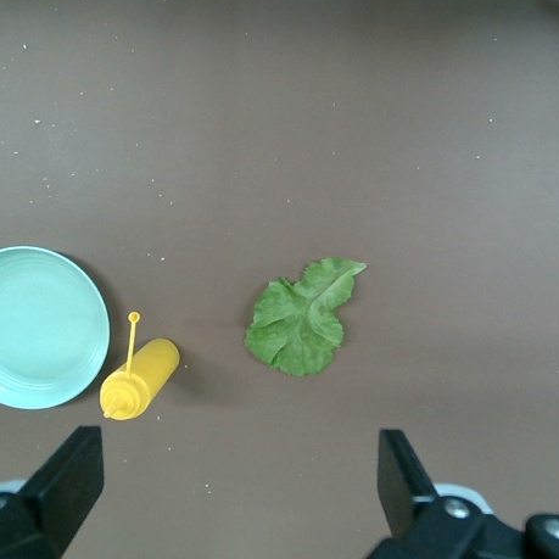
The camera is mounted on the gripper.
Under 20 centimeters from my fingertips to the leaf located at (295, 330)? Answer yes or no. No
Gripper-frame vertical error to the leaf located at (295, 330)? 6.3 centimeters down
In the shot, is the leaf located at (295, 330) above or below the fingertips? Above
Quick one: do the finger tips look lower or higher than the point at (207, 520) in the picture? Higher
